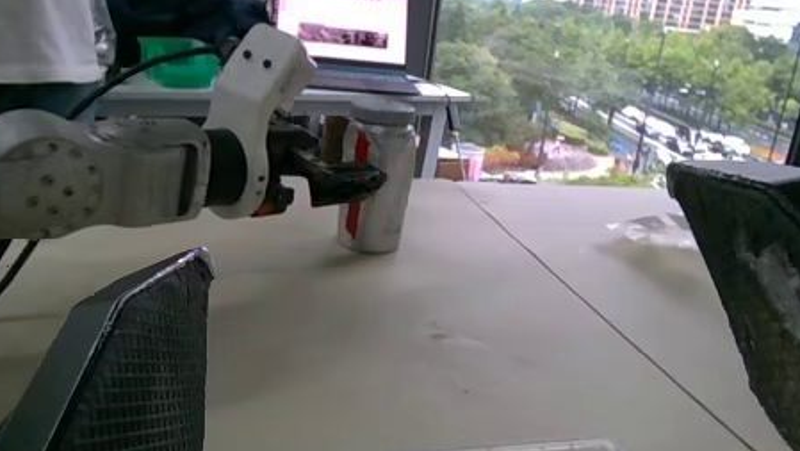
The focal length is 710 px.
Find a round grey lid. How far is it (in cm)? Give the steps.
Location: (369, 107)
Edge pixels: (351, 107), (413, 114)
Apparent span = √((413 − 351)² + (114 − 107)²) = 62 px
Physical span ≈ 4.6 cm
Depth = focal length × physical span / apparent span = 710 × 4.6 / 62 = 52.7 cm
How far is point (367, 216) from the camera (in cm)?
52.3
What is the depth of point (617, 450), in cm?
33.5
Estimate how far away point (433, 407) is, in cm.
35.0
